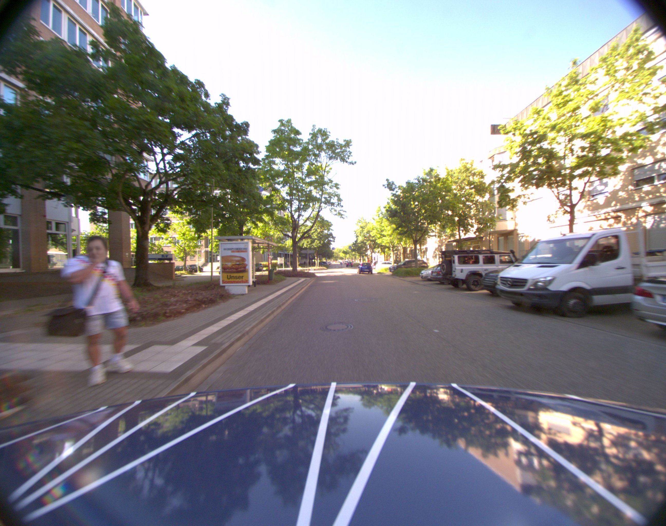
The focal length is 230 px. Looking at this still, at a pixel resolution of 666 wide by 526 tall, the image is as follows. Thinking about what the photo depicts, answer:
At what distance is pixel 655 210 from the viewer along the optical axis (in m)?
13.2

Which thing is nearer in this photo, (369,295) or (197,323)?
(197,323)

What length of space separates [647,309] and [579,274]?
5.37ft

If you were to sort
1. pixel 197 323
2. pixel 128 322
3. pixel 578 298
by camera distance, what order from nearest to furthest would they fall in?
pixel 128 322, pixel 197 323, pixel 578 298

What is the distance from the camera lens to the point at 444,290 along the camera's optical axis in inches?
500

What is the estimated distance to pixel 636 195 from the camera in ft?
46.3

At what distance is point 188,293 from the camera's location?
9041 mm

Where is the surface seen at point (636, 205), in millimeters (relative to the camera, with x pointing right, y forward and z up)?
(18195, 14095, 3624)

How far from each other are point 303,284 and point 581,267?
13370mm

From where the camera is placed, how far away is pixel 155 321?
539cm

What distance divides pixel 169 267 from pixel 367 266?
1918cm

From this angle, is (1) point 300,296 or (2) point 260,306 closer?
(2) point 260,306

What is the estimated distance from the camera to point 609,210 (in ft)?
50.7

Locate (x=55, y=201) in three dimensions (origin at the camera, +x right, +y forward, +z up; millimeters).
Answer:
(-11575, 9711, 2655)

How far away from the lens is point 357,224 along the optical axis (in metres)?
59.6

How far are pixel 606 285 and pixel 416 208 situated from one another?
15728mm

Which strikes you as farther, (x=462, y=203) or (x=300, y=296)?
(x=462, y=203)

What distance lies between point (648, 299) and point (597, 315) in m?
3.07

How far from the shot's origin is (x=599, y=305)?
6031 millimetres

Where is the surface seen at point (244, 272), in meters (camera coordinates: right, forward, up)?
(-3.76, 9.84, -0.30)

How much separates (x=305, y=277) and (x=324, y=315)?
48.4ft

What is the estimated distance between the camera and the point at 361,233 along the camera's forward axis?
5223 centimetres

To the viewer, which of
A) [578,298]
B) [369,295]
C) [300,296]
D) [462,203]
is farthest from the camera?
[462,203]
